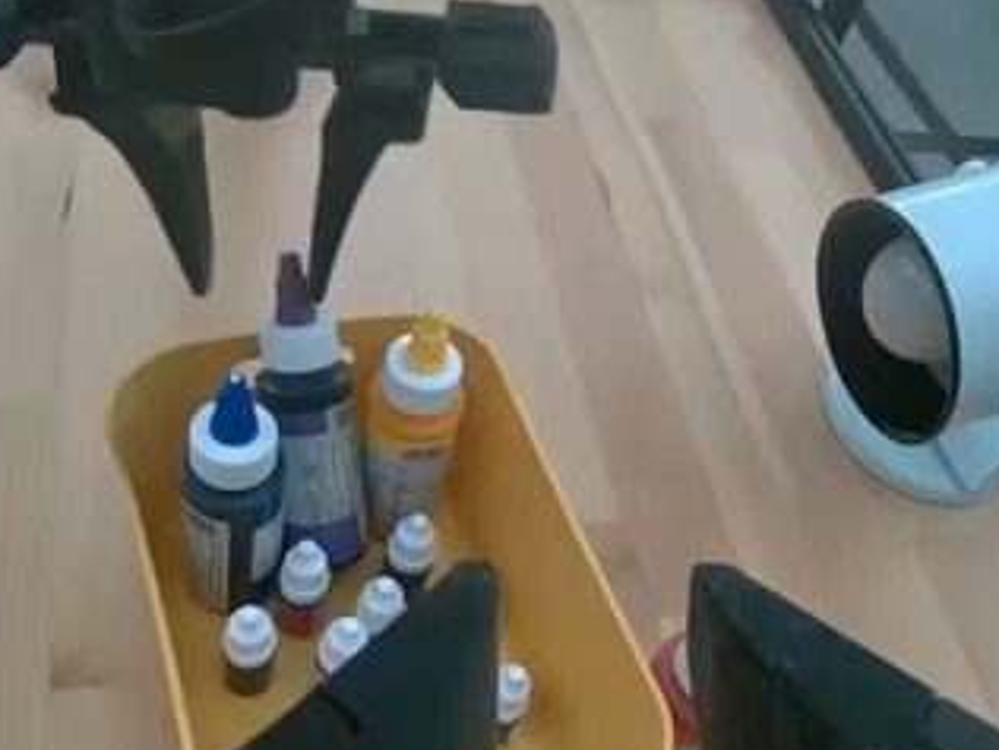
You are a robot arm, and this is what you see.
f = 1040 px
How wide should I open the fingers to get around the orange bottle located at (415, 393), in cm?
3.2 cm
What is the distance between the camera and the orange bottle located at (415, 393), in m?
0.363 m
